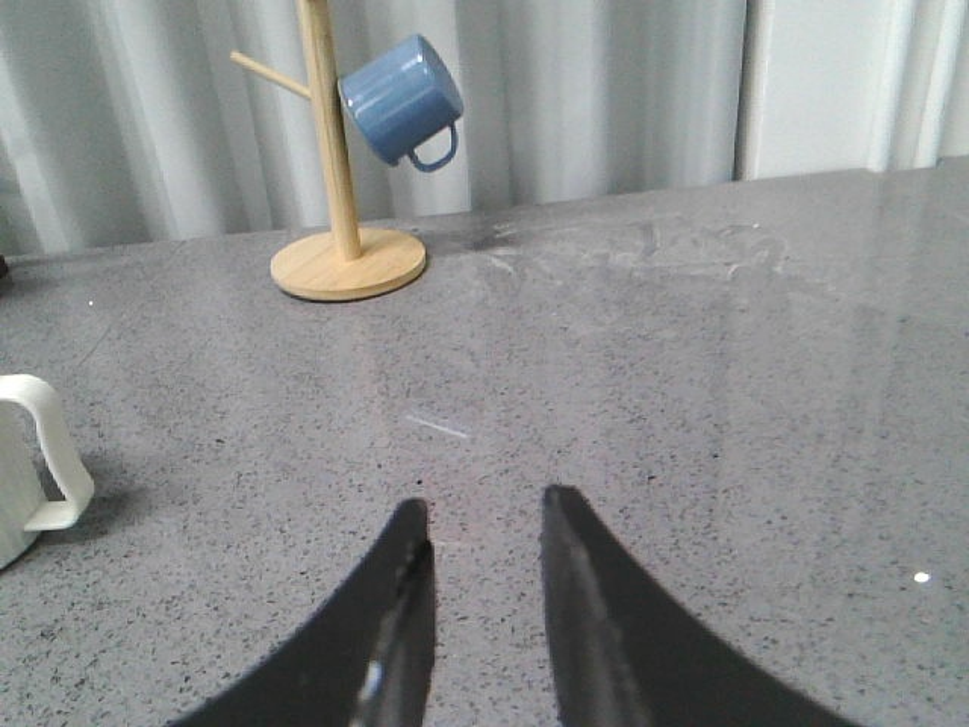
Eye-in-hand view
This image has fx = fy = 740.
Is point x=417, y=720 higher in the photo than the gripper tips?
no
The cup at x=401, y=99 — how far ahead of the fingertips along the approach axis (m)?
0.437 metres
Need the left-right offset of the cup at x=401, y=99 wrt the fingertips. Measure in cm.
left: 5.5 centimetres
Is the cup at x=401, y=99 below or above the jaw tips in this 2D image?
above
